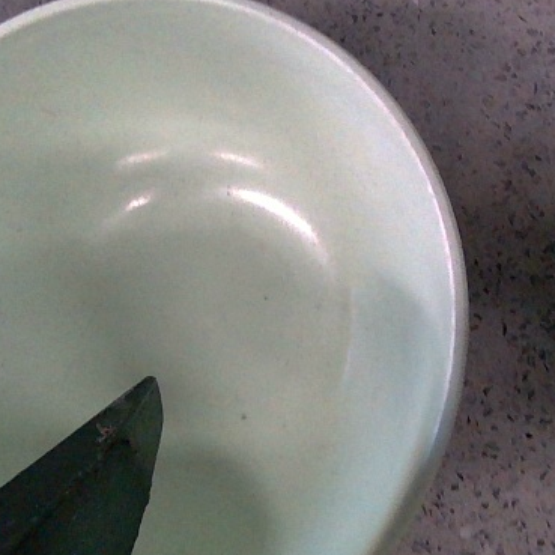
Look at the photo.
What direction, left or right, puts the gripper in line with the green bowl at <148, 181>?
left

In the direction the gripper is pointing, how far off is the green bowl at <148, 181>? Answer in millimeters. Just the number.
76

